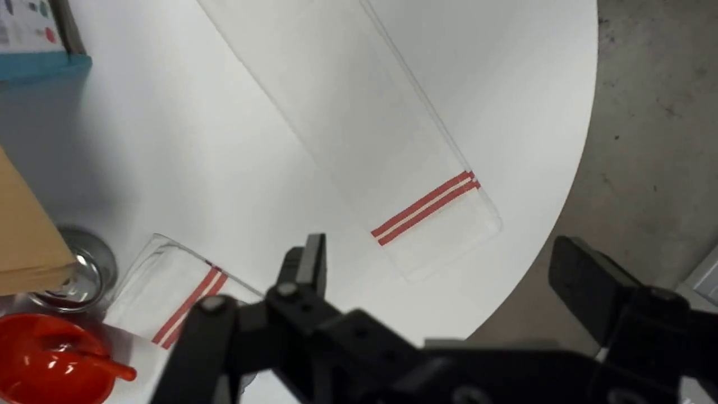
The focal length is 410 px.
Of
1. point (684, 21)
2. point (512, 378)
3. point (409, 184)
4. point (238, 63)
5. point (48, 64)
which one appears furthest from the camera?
point (684, 21)

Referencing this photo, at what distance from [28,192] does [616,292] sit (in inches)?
15.08

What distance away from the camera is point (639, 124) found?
1.35 meters

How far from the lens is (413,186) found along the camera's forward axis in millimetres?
491

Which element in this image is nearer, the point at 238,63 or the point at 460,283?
the point at 238,63

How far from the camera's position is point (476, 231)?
0.52m

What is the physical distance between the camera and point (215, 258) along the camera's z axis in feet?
1.69

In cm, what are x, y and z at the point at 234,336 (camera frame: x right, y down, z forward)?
(-3.0, 3.2, 9.9)

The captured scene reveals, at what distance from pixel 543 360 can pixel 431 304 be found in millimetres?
474

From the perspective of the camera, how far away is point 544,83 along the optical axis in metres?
0.46

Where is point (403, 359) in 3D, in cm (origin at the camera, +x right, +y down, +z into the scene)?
(0.9, 3.2, 8.5)

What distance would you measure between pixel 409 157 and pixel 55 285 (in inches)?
14.06

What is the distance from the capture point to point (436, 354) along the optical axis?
0.09 m

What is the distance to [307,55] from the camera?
16.96 inches

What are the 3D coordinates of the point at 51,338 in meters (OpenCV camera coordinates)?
(-0.387, 0.171, 0.517)

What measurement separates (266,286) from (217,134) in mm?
202

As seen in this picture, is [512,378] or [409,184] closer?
[512,378]

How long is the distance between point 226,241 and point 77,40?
260 mm

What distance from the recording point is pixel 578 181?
1390 mm

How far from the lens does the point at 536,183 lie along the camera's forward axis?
19.64 inches

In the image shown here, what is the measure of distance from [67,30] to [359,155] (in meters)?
0.32

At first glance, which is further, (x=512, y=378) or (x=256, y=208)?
(x=256, y=208)

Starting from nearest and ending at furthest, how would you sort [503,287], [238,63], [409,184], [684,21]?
[238,63] → [409,184] → [503,287] → [684,21]
